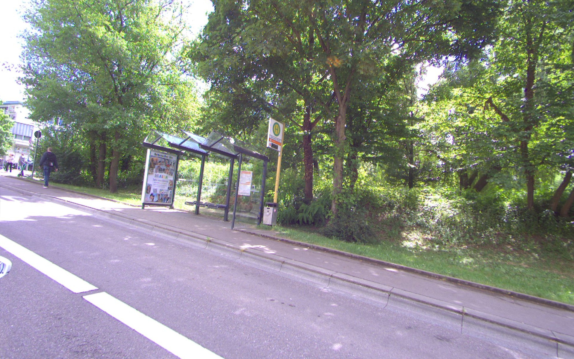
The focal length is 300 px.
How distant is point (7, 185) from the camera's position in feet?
44.2

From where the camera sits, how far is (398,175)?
66.8 ft

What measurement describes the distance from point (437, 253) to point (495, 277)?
2.95 m

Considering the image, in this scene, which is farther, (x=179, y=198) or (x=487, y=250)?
(x=179, y=198)

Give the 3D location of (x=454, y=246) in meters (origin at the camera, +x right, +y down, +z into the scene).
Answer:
(5.64, 1.93, 10.02)

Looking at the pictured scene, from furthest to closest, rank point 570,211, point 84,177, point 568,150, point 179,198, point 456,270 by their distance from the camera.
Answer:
1. point 84,177
2. point 179,198
3. point 570,211
4. point 568,150
5. point 456,270

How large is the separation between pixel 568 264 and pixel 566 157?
2.95 metres

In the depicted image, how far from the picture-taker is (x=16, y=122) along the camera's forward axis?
47.9 metres

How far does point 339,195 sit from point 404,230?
11.7 feet

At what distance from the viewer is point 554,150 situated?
330 inches

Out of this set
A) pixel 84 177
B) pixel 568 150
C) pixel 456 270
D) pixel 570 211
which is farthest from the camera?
pixel 84 177

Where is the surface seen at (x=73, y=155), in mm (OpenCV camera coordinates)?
(-13949, -2004, 19114)

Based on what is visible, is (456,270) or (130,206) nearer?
(456,270)

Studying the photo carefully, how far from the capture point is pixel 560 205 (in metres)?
11.0

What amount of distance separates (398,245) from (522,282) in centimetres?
433

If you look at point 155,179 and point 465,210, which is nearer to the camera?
point 155,179

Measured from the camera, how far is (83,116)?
13405mm

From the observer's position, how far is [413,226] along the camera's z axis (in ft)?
38.2

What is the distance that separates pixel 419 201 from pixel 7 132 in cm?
5599

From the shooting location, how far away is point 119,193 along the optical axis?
55.9ft

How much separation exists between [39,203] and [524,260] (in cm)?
1550

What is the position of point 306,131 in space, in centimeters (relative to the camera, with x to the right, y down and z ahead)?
(83, -247, 1346)

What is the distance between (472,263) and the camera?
8.05m
